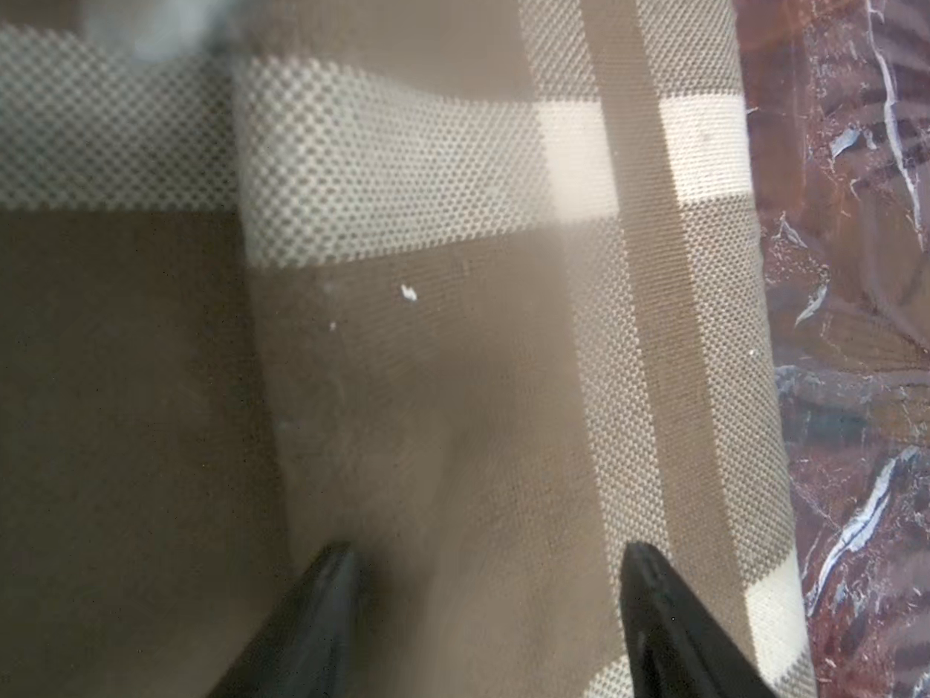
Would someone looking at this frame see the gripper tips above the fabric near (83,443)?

no

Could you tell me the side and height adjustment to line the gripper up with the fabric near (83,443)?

2.9 inches to the left / 0.9 inches up

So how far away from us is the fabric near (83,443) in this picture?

3.6 inches

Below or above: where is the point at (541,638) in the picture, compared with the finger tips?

below

